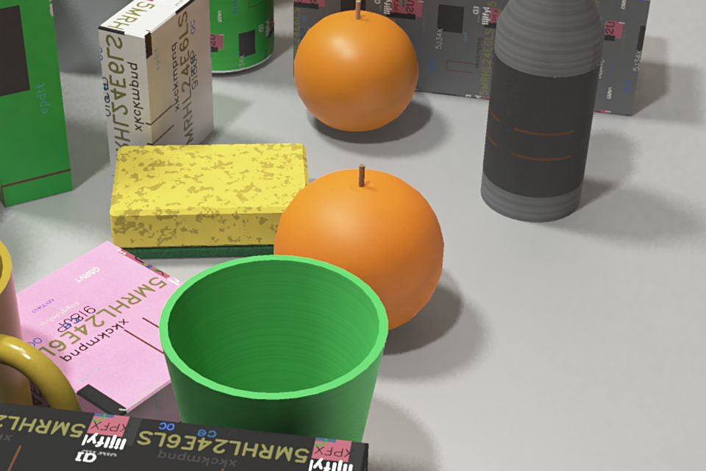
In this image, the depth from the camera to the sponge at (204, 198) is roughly 63 centimeters.
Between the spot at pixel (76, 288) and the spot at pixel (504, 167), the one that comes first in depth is the spot at pixel (76, 288).
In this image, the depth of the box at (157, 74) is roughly 65 centimeters.
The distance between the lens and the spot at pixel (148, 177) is 64 centimeters.
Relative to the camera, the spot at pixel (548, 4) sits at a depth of 61 centimeters.
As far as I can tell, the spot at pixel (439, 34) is 75 centimeters from the camera.
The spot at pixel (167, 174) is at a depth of 64 centimeters.
